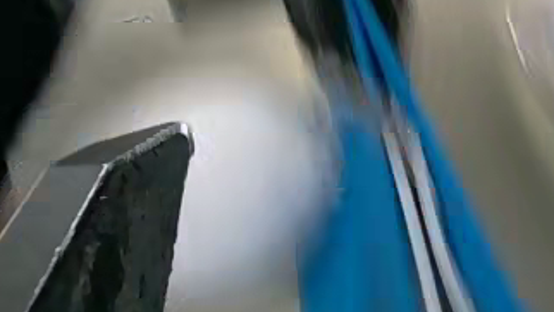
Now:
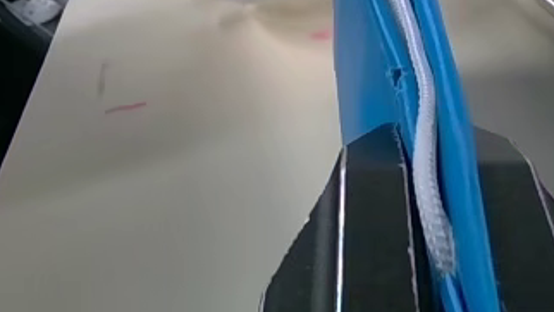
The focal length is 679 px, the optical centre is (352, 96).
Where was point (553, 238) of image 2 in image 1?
on the gripper
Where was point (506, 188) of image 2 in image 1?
on the gripper
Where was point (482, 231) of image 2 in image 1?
on the gripper
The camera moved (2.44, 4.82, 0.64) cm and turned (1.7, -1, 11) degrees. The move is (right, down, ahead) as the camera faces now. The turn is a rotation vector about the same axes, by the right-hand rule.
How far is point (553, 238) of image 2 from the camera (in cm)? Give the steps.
In image 1: it moves with the camera, so can't triangulate
Depth ≈ 6.7 cm
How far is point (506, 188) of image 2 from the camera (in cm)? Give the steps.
In image 1: it moves with the camera, so can't triangulate
Depth ≈ 7.1 cm
